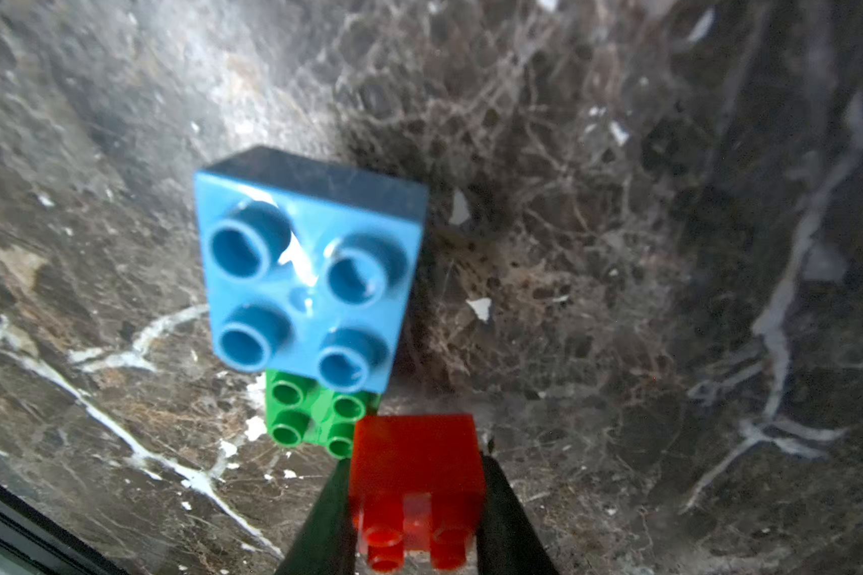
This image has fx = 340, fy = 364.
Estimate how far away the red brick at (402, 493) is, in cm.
7.6
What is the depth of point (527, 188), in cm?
8.1
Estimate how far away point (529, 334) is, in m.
0.101
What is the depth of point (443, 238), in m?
0.089
